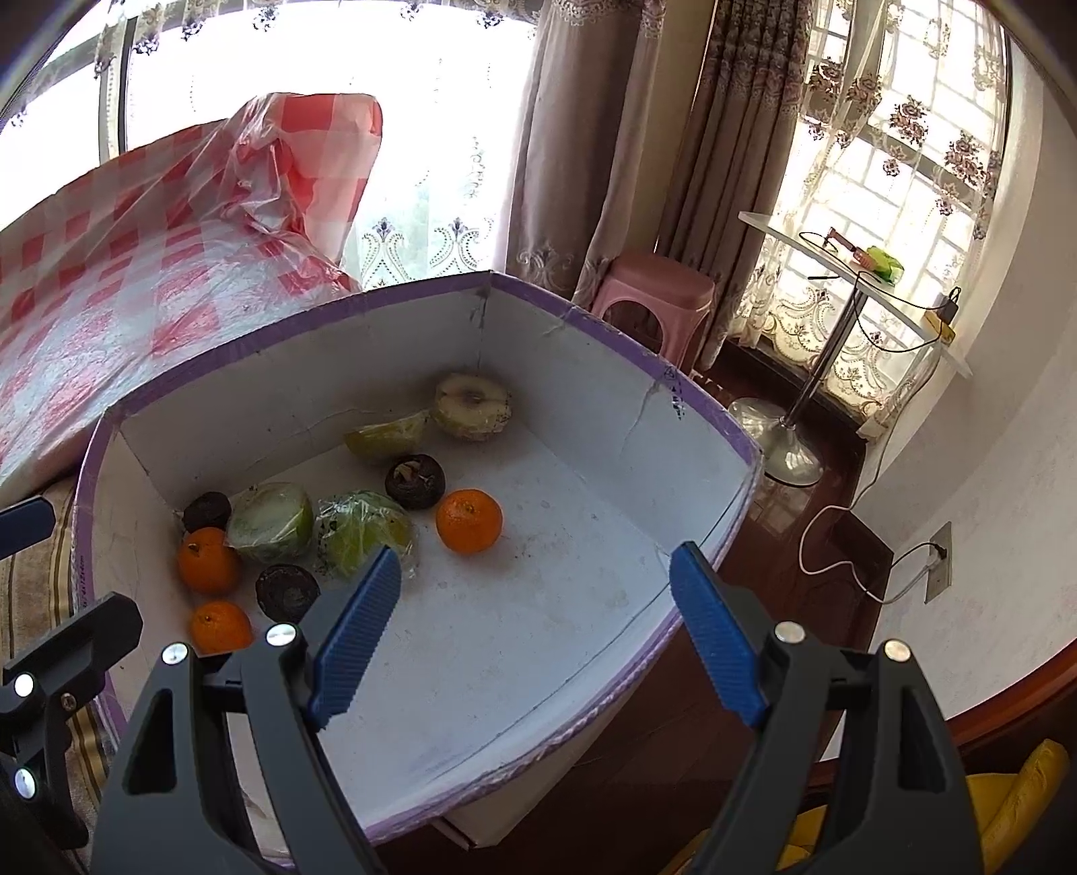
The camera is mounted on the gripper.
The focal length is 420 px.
Quick one: is the orange @ (469, 517) under 2.2 cm wide? (yes/no)
No
the depth at the orange @ (469, 517)?
24.2 cm
What's the camera depth reading for the purple-rimmed box?
21.7 cm
